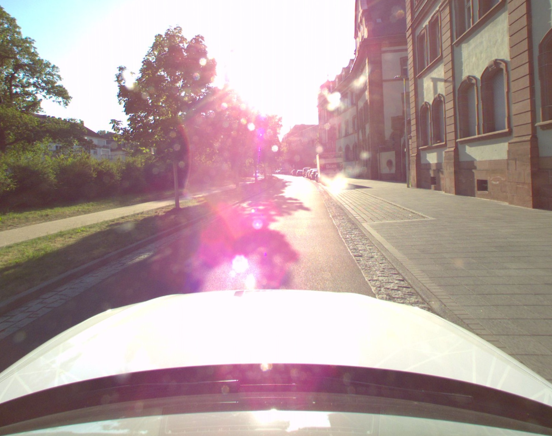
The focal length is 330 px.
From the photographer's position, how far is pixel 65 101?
38.2 m

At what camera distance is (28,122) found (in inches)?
1492

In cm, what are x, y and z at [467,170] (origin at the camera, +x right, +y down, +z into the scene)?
(816, -208, 1432)

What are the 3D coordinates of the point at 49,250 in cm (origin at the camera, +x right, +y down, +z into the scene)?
(-445, 62, 629)

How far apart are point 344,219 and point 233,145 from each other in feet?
42.5

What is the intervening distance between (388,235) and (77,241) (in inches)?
274

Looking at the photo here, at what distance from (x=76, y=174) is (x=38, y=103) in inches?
1501

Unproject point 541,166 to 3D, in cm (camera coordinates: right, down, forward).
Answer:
(764, -153, 979)

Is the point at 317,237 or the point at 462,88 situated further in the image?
the point at 462,88

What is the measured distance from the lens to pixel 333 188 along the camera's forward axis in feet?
82.2

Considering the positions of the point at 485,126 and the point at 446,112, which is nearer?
the point at 485,126

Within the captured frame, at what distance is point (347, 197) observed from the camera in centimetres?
1678

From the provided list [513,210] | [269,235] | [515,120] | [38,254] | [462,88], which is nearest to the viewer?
[38,254]

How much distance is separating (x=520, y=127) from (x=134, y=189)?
19.4m

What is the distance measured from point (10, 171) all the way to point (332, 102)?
5374 cm

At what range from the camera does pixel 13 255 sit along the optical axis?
6064 mm

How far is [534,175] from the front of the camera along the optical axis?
9.93 metres

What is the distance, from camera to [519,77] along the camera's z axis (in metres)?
10.1

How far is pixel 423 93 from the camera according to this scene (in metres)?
18.8

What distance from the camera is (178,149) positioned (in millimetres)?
10099

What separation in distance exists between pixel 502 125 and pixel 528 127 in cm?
216

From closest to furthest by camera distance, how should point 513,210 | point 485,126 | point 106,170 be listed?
point 513,210 < point 485,126 < point 106,170
